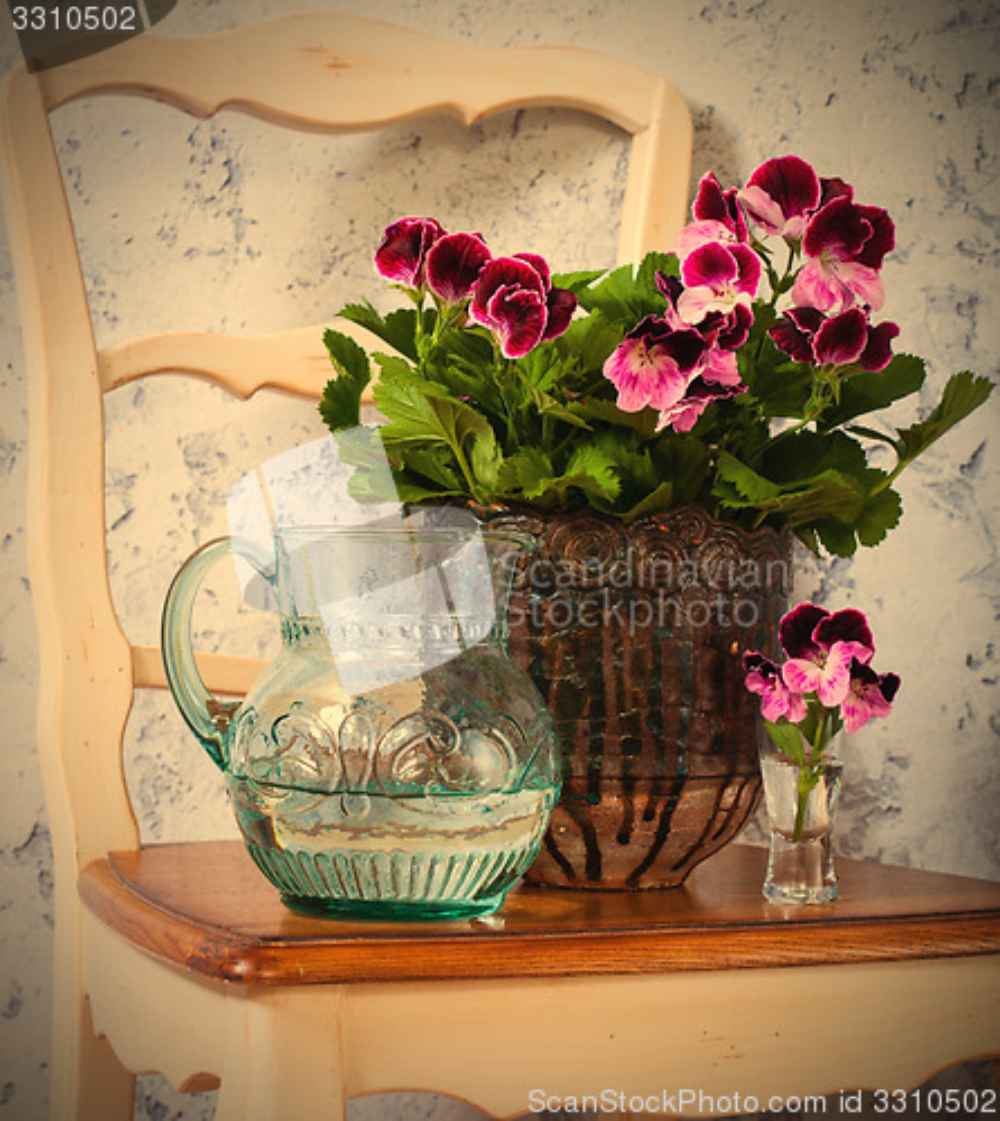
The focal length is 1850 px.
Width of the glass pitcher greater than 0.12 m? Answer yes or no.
Yes
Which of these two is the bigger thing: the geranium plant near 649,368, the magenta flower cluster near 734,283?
The geranium plant
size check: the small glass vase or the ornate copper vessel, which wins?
The ornate copper vessel
